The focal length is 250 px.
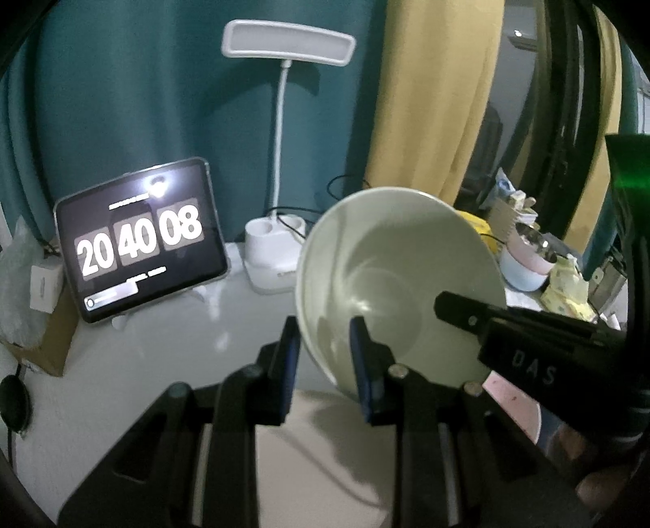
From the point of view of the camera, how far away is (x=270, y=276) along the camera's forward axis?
1.169 ft

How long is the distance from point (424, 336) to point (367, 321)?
41 mm

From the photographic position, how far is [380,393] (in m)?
0.072

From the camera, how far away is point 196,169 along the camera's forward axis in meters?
0.299

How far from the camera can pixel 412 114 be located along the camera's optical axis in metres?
0.318

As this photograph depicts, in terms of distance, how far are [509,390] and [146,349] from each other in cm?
42.8

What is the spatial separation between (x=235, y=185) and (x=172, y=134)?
132mm

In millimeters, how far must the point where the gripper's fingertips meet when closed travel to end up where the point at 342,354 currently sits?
26

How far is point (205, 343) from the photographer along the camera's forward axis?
0.864 feet

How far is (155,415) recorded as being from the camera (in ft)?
0.172

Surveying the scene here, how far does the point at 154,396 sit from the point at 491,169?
1535 millimetres

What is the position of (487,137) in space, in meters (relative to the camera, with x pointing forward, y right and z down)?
(0.934, 0.821, -0.628)

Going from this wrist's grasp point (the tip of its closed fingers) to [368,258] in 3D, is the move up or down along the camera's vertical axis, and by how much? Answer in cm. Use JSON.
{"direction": "up", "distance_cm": 3.8}

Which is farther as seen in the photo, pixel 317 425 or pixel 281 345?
pixel 317 425

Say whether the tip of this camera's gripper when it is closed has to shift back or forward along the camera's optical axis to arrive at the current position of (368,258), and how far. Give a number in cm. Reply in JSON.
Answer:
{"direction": "forward", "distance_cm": 3.3}

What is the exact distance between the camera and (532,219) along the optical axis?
1.417 ft

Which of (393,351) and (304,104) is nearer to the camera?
(393,351)

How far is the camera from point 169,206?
0.284 meters

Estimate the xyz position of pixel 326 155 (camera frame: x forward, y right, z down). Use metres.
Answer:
(0.380, 0.005, -0.173)

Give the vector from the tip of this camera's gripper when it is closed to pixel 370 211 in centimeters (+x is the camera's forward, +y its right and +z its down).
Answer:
(0.7, 2.7, -6.4)

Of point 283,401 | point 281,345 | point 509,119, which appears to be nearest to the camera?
point 283,401

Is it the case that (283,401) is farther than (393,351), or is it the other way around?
(393,351)

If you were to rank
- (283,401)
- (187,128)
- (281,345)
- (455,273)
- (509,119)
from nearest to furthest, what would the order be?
(283,401), (281,345), (455,273), (187,128), (509,119)

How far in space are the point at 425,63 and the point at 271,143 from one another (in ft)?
0.851

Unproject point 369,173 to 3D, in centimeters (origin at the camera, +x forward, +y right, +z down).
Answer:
(39.0, 7.5, -14.8)

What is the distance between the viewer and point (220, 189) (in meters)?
0.344

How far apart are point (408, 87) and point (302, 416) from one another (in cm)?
43.2
